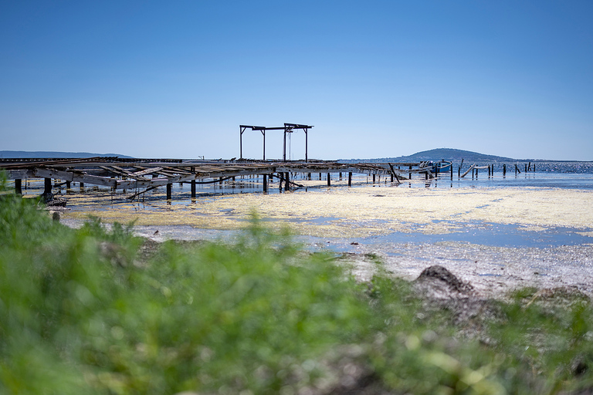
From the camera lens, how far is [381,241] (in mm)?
8359

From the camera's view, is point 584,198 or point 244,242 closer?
point 244,242

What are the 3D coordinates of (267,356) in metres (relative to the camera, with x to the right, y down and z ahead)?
(-0.10, 0.55, 1.44)

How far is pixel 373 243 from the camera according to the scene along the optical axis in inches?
319

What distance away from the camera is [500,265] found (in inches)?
249

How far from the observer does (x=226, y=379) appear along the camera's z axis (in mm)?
1433

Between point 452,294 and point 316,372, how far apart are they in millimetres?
3050

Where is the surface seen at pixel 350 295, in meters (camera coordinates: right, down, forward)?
(0.27, 0.49, 2.10)

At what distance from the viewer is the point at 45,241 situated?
2.92 meters

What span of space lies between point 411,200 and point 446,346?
15.9 meters

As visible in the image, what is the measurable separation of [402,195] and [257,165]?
797 centimetres

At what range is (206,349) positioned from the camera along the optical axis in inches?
58.7

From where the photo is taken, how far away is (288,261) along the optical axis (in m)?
2.34

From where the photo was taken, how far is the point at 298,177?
163 feet

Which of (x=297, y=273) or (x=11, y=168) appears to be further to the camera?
(x=11, y=168)

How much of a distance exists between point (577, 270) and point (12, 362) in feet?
22.6

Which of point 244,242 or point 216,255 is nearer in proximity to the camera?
point 216,255

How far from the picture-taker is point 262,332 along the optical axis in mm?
1543

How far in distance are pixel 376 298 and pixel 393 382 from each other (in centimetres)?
183

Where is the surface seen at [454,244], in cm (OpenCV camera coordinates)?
(303, 90, 805)

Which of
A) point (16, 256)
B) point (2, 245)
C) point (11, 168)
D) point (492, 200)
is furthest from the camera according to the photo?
point (492, 200)

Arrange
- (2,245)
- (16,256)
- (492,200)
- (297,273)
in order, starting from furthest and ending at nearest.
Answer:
1. (492,200)
2. (2,245)
3. (16,256)
4. (297,273)

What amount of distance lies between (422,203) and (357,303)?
48.3ft
